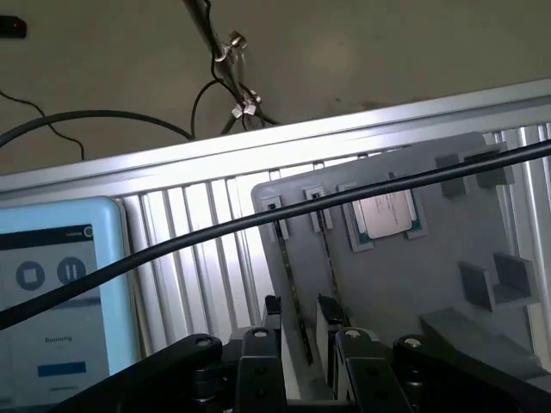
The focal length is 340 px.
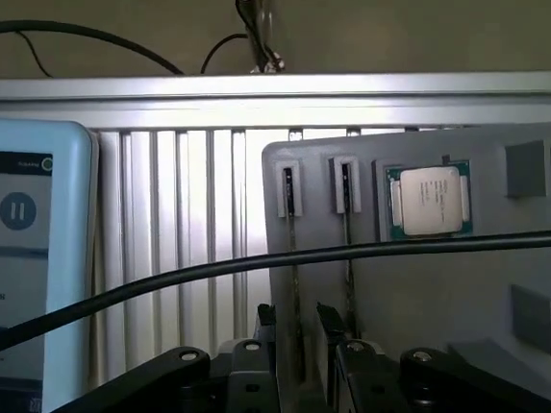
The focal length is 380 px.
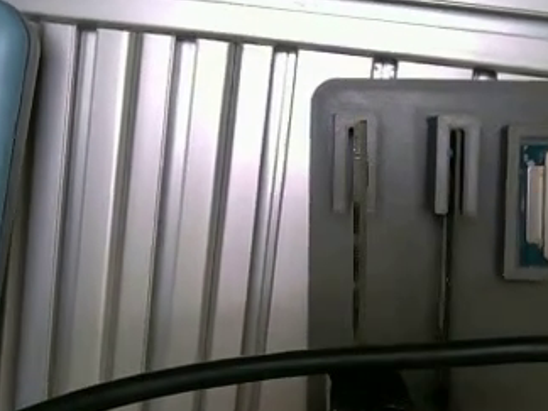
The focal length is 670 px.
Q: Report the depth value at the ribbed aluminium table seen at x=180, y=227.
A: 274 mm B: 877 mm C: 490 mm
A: A
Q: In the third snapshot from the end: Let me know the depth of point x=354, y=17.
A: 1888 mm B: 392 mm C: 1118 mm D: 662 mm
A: C
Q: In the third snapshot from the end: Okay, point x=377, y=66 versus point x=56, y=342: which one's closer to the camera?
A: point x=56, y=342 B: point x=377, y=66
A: A
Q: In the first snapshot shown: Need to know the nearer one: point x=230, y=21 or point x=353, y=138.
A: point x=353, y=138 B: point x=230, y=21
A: A
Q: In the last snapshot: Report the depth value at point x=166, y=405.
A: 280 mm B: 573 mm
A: A
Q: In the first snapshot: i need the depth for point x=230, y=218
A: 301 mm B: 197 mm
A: A
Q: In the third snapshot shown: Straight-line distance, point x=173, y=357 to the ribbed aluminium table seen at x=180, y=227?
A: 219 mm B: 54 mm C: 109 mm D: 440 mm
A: B
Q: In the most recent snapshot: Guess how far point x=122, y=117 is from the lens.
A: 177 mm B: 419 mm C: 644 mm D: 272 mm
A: D
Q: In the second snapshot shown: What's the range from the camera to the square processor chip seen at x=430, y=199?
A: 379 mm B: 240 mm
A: B
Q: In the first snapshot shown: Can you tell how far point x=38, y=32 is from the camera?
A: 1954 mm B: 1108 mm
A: B
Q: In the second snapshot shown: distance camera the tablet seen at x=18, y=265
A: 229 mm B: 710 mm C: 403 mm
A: A
